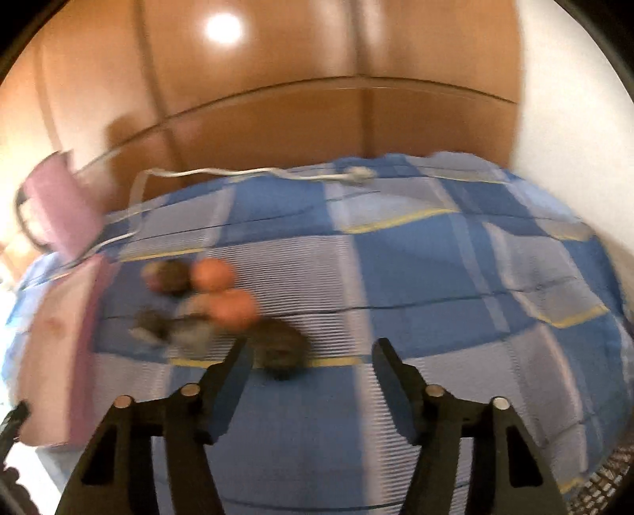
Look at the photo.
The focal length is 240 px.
The depth of the spot at [391, 94] is 34 centimeters.
The depth of the spot at [507, 352] is 15 centimeters.
The depth of the spot at [349, 301] is 21 centimeters.
The depth of the spot at [147, 283] is 24 centimeters.
The depth of the spot at [378, 233] is 27 centimeters.
The depth of the spot at [500, 367] is 14 centimeters.
The spot at [110, 224] is at a depth of 41 centimeters.
